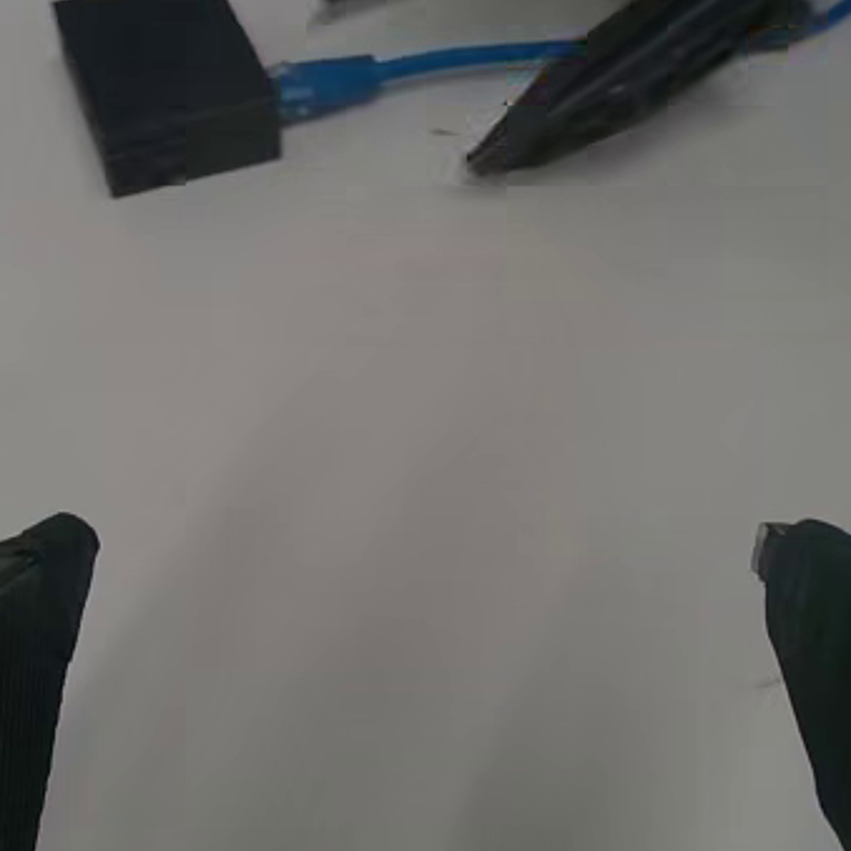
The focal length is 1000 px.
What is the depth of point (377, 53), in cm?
26.2
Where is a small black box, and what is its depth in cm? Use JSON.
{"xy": [176, 89], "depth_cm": 23.0}
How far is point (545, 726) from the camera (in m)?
0.168
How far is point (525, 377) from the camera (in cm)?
21.0
